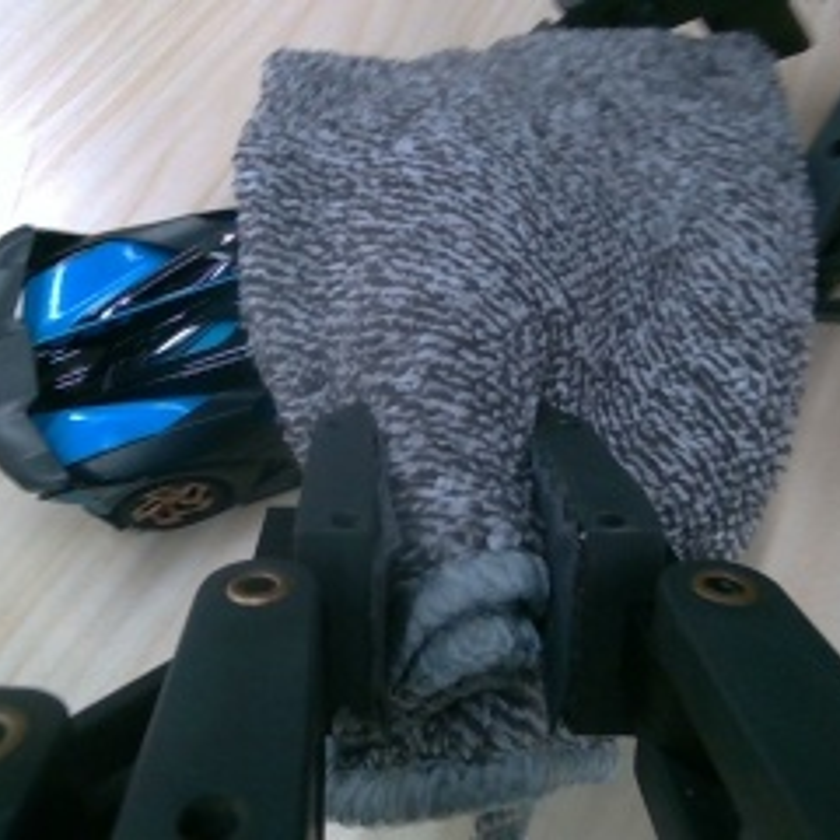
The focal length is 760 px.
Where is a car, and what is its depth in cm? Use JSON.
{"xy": [113, 393], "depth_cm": 15.4}
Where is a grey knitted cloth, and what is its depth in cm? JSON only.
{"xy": [526, 204], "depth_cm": 11.4}
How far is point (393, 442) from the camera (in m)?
0.097
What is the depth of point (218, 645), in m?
0.064
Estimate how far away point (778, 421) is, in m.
0.109
